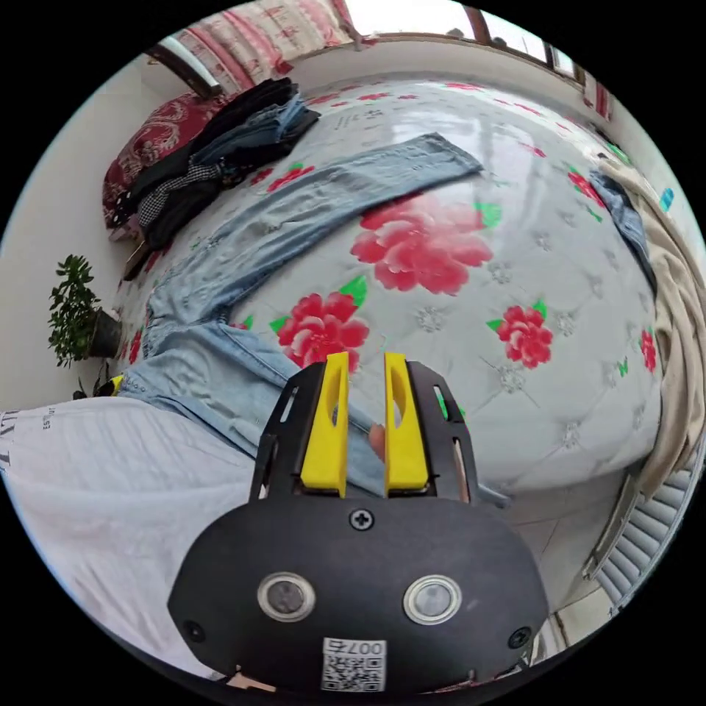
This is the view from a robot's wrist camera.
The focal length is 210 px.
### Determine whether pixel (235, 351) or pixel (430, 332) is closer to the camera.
pixel (430, 332)

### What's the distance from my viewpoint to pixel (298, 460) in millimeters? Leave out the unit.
65

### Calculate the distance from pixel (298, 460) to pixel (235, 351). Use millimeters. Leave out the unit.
263

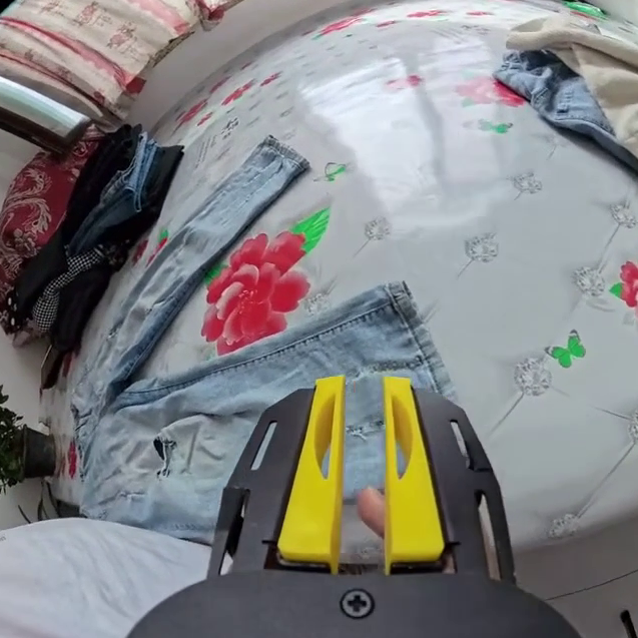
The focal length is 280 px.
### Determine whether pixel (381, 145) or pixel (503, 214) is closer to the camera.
pixel (503, 214)

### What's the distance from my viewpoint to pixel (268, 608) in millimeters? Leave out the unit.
33

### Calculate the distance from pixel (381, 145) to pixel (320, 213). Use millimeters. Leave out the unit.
134

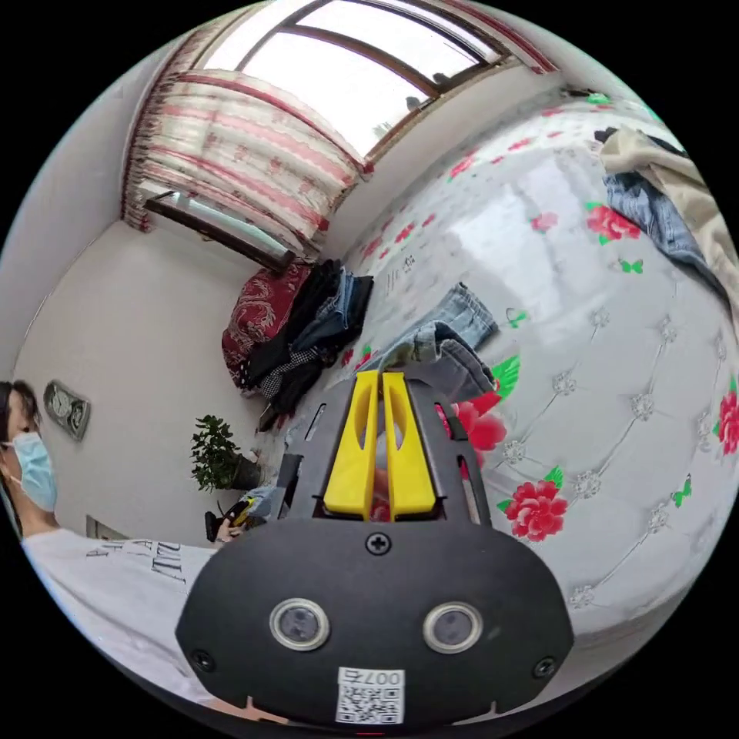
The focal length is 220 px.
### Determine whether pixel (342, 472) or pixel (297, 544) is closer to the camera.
pixel (297, 544)

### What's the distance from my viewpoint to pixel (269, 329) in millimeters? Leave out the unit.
1200

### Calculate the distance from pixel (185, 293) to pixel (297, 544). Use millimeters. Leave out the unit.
2066

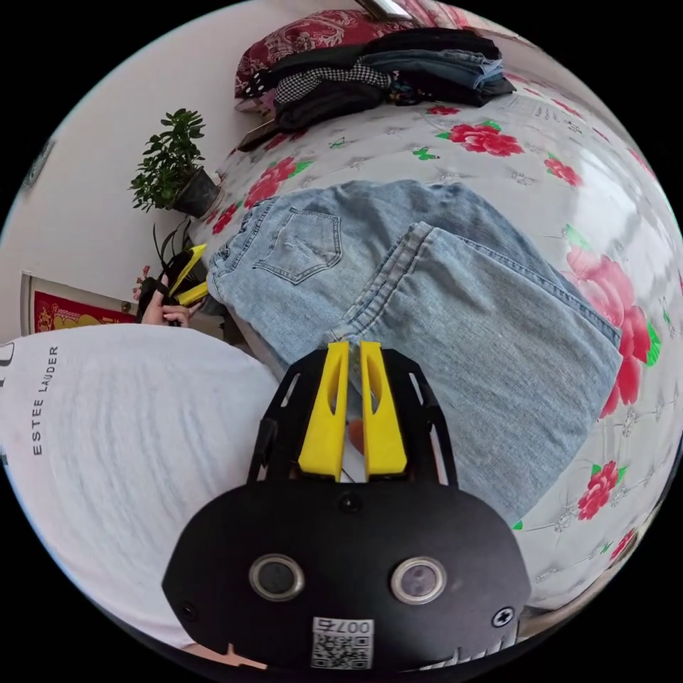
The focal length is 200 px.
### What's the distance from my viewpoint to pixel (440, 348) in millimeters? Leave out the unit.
154

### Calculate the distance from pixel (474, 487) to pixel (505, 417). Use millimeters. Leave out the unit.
62

